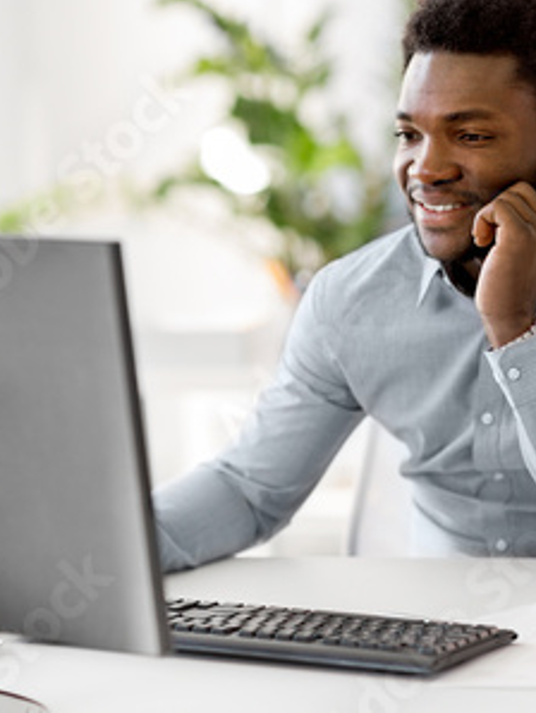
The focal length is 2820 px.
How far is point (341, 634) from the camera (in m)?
2.670
